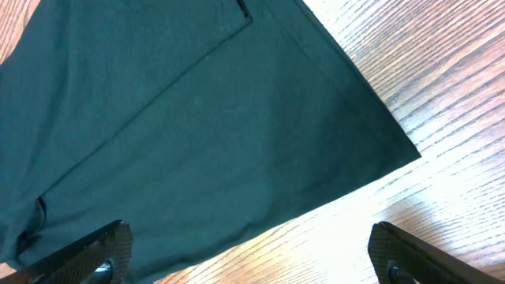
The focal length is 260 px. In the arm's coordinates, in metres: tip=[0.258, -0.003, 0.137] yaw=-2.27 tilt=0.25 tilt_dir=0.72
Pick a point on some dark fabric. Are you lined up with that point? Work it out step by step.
Dark fabric: at (197, 121)
Spot straight below the gripper: (292, 119)
Offset right in the image ~ -0.092 m
Offset up in the image ~ -0.011 m
Image right, in the arm's axes = (cos(yaw), sin(yaw)) = (cos(-2.27), sin(-2.27)) = (-0.644, -0.765)
Image up, in the arm's axes = (-sin(yaw), cos(yaw)) = (0.765, -0.644)
Move = offset right * image right + offset up * image up = -0.092 * (-0.644, -0.765) + (-0.011) * (0.765, -0.644) = (0.051, 0.077) m
New position = tip + move = (0.258, -0.003) + (0.051, 0.077) = (0.309, 0.074) m
Distance to move = sqrt(0.051**2 + 0.077**2) = 0.092 m
Lined up (within 0.02 m)? 0.092 >= 0.02, so no
